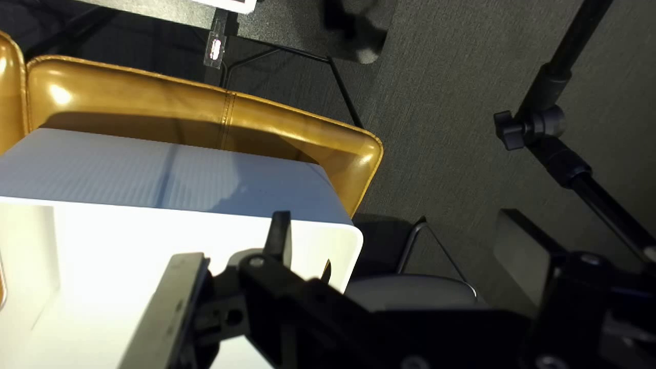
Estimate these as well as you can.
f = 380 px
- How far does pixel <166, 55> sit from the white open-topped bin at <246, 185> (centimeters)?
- 95.4cm
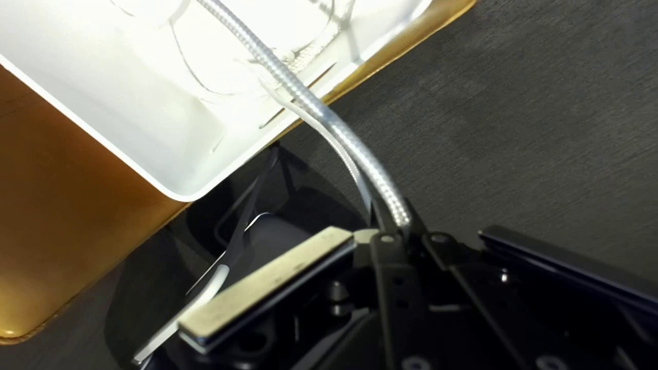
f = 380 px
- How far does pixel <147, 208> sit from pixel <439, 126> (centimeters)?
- 108.9cm
